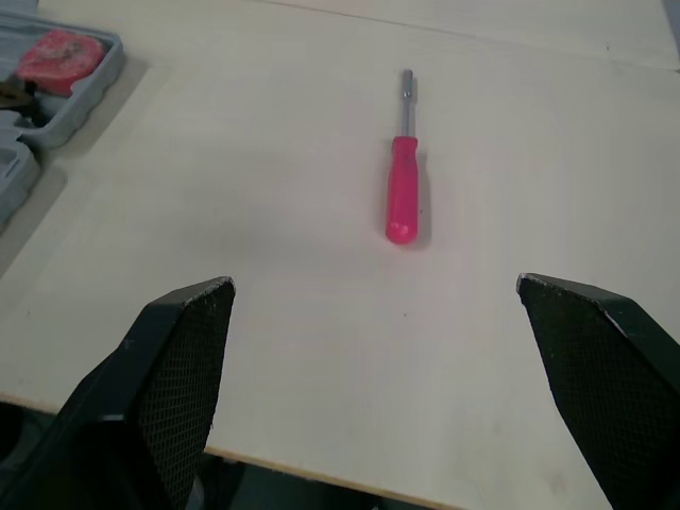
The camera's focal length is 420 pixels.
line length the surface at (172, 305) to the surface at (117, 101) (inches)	13
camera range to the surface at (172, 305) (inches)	3
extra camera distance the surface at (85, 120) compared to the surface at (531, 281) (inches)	9
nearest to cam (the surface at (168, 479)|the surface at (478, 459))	surface at (168, 479)
